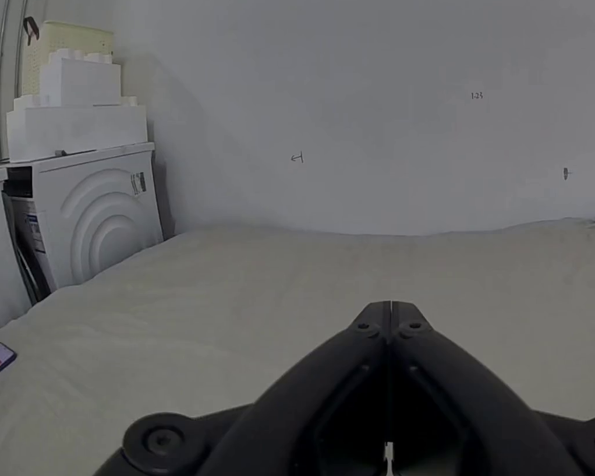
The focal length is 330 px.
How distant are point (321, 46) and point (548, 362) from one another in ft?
3.671

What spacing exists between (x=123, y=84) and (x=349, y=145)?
114.9cm

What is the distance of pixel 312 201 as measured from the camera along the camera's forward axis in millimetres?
1218

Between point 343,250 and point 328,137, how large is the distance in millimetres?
411

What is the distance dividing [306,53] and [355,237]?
672 millimetres

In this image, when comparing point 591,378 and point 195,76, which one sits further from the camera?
point 195,76

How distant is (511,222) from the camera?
1000 millimetres

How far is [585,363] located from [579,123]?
3.013ft

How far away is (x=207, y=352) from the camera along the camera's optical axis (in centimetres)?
57.7

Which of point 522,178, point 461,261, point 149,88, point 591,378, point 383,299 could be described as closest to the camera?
point 591,378

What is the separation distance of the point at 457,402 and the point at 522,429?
0.016 meters

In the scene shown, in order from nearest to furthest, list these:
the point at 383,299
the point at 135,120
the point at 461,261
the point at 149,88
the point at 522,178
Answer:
the point at 383,299 < the point at 461,261 < the point at 522,178 < the point at 135,120 < the point at 149,88

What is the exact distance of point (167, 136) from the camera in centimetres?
135.7

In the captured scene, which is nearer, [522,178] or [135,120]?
[522,178]

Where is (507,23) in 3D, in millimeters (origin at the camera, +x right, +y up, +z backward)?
(679, 705, -770)

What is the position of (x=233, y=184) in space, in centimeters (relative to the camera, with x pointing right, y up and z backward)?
(-25.8, 20.3, -131.2)

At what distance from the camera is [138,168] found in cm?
119.6

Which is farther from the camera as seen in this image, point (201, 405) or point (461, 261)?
point (461, 261)

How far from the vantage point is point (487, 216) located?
3.356 feet

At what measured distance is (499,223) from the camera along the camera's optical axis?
1.016 m

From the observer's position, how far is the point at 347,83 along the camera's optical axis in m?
1.032

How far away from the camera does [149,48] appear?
1260mm

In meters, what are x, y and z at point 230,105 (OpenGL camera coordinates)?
(-0.277, 0.490, -1.208)
